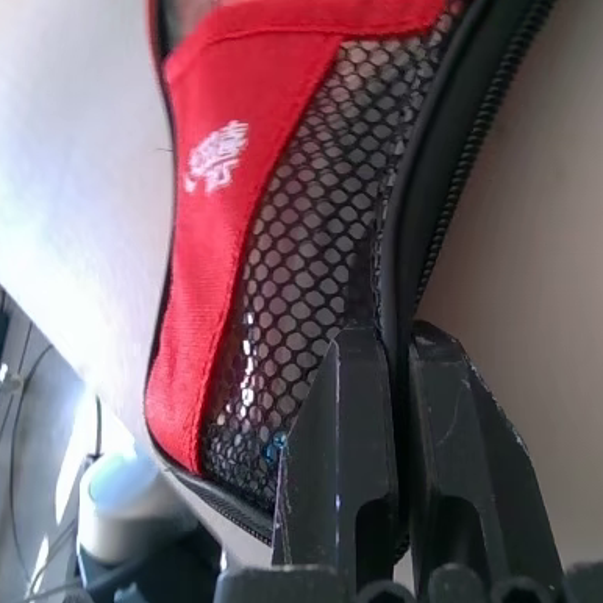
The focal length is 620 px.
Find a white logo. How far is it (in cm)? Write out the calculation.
Pixel: (214, 158)
Edges: (203, 183), (230, 122)
Span in pixels = √((230 − 203)² + (183 − 122)²) = 67 px
Actual span ≈ 1.6 cm
Distance from the camera = focal length × actual span ÷ span in pixels = 620 × 1.6 ÷ 67 = 14.8 cm
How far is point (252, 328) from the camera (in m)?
0.128
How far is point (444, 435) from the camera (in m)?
0.087
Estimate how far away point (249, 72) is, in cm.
14.6
